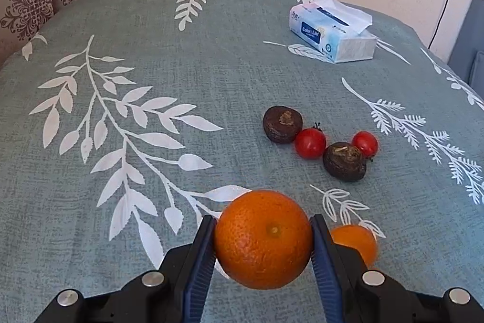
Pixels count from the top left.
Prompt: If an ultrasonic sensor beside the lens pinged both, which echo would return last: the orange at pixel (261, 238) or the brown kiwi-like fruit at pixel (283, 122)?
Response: the brown kiwi-like fruit

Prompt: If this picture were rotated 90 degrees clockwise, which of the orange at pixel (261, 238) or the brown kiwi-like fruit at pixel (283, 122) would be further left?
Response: the orange

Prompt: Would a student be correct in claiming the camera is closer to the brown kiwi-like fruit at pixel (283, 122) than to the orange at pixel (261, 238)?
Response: no

